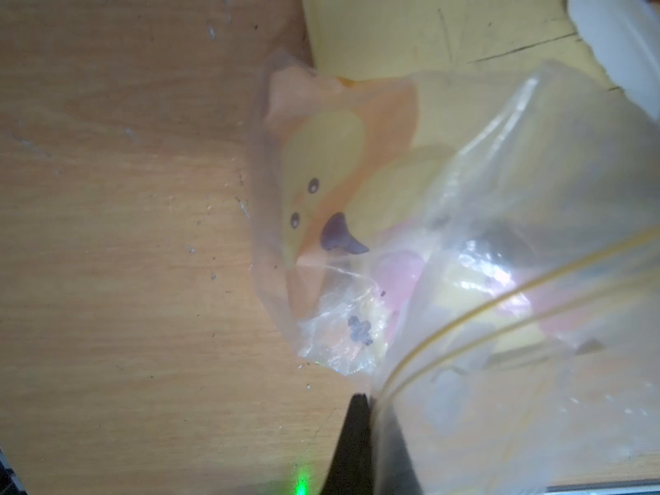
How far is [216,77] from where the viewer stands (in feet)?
0.54

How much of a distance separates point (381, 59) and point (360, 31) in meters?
0.02

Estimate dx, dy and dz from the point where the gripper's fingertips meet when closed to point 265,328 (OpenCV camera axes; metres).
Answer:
(-0.060, 0.006, 0.125)

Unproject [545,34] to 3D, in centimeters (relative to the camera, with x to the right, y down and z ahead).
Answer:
(12.2, -11.3, 14.3)

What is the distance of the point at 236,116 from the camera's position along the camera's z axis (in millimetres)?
171

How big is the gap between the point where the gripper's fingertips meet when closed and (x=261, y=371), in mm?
160

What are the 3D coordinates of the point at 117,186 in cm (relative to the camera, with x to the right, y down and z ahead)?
(-12.9, -3.5, 19.0)

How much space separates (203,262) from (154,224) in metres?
0.04

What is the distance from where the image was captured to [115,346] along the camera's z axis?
230 millimetres

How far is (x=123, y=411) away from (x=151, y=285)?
0.388 feet

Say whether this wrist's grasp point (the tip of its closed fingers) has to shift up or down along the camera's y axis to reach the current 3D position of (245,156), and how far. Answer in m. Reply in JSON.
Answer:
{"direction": "up", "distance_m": 0.103}

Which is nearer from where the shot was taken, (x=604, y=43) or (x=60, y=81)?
(x=604, y=43)

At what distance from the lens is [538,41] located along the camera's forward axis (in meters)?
0.14

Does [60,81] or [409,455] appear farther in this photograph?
[60,81]

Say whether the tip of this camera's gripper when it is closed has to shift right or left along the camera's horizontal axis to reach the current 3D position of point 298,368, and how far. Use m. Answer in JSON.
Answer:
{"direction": "left", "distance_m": 0.037}

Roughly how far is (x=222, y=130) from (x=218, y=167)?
0.067ft

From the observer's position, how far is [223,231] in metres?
0.20

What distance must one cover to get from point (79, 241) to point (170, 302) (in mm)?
64

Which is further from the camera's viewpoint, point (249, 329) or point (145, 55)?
point (249, 329)

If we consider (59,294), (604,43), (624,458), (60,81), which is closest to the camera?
(604,43)

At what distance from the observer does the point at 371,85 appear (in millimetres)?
157

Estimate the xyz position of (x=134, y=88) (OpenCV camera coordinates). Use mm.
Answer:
(-107, -83, 171)

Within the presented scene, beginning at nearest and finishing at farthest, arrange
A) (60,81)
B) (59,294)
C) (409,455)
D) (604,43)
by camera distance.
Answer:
1. (409,455)
2. (604,43)
3. (60,81)
4. (59,294)

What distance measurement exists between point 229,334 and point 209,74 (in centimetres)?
16.3

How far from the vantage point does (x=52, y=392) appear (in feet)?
0.81

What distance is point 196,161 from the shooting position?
182 mm

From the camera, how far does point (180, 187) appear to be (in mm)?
187
